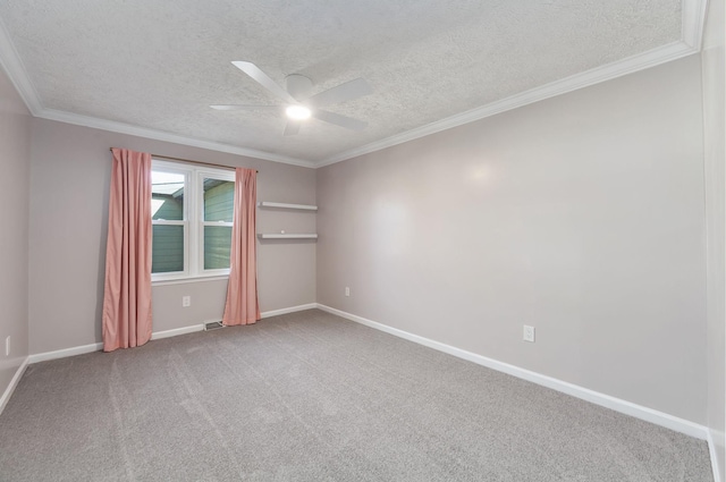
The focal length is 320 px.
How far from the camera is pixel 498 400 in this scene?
232 centimetres

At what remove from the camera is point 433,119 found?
3.22m

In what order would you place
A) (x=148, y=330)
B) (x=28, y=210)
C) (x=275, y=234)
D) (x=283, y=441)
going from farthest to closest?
(x=275, y=234) → (x=148, y=330) → (x=28, y=210) → (x=283, y=441)

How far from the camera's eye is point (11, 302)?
239cm

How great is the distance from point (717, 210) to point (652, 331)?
98 cm

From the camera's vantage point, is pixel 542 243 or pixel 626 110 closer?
pixel 626 110

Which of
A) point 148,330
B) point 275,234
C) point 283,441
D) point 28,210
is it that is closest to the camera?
point 283,441

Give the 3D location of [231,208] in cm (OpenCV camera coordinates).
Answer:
(-180, -45, 433)

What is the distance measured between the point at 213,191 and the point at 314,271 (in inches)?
75.3

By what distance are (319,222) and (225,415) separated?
3292 millimetres

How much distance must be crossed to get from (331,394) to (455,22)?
8.50 feet

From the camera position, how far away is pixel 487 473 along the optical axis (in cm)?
162

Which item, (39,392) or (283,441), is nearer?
(283,441)

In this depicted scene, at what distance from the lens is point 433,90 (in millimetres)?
2580

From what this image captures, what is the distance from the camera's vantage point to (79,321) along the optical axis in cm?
321

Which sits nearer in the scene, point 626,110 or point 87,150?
point 626,110

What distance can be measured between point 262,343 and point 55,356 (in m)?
1.92

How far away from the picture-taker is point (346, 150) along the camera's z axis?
4359mm

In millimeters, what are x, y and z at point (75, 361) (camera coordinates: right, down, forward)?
(-2724, 1139, 2994)

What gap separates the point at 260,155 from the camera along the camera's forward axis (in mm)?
4449

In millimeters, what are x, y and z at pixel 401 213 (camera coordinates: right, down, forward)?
(452, -324, 3760)

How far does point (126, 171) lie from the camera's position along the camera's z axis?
336 cm

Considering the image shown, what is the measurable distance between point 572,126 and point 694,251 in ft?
3.71
